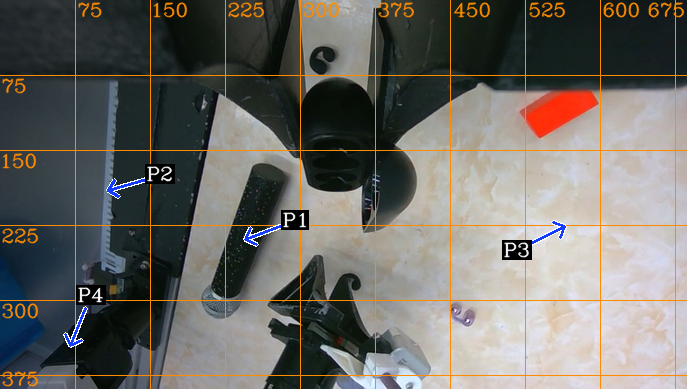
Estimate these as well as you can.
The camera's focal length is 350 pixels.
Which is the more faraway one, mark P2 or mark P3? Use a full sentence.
Given mark P2 and mark P3, the farther one from the lens is mark P2.
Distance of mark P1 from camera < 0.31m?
no
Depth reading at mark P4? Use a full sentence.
Seen from the camera, mark P4 lies at a depth of 0.424m.
